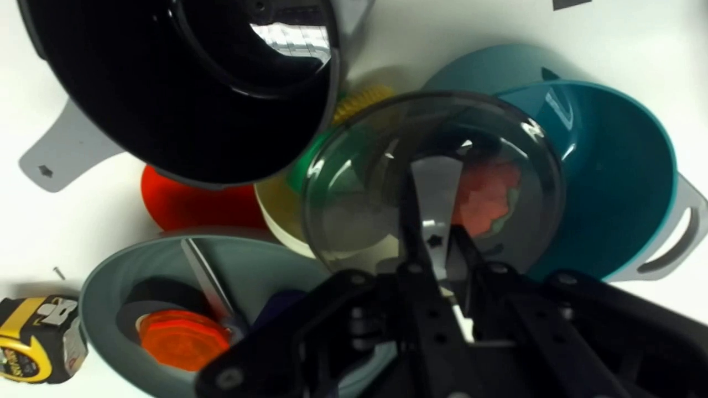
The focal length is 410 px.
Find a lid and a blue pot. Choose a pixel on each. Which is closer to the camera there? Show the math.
Lid: pixel (423, 127), depth ≈ 15.4 cm
Blue pot: pixel (630, 194), depth ≈ 19.3 cm
Compare the depths: 15.4 < 19.3
Closer: lid
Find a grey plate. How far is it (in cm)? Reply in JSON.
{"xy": [261, 268], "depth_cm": 29.2}
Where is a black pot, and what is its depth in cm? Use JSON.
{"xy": [210, 98], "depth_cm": 21.5}
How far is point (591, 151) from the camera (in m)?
0.23
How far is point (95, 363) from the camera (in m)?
0.40
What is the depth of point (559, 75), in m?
0.17
